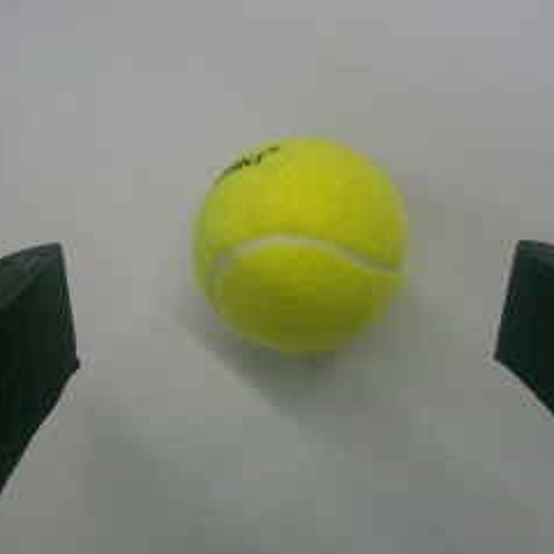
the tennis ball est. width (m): 0.06
